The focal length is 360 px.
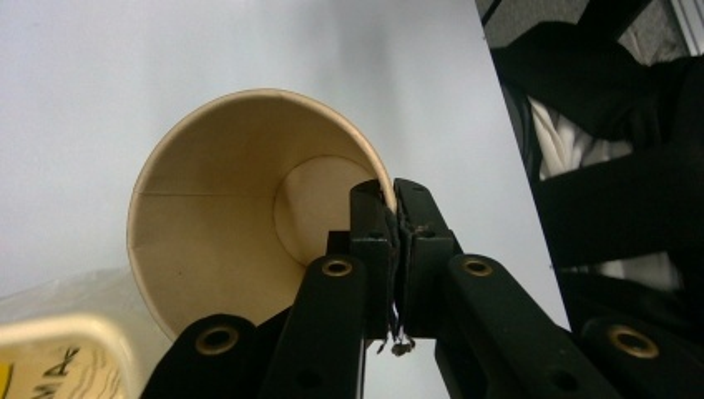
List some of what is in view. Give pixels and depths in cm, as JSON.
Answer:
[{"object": "paper cup", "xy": [241, 206], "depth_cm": 17.3}]

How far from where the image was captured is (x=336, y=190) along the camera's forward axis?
0.192 m

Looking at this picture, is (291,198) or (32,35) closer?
(291,198)

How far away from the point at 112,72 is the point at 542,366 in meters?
0.392

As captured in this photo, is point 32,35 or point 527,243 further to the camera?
point 32,35

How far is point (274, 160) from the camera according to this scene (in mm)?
175

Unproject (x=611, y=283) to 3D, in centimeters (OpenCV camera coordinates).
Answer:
(20.2, 6.5, 27.8)

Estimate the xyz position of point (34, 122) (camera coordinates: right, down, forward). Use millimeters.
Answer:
(-282, -69, 317)

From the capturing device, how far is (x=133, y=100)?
318mm

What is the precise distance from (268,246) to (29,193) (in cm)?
26.4

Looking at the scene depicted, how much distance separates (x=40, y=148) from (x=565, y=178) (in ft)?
1.480

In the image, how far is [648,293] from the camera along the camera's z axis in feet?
0.868

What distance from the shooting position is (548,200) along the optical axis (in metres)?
0.304

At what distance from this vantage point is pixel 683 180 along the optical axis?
24.8 cm

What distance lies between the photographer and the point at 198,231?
0.458ft

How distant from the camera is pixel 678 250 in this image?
256mm

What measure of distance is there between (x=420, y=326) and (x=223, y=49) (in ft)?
1.051

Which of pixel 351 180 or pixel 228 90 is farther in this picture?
pixel 228 90
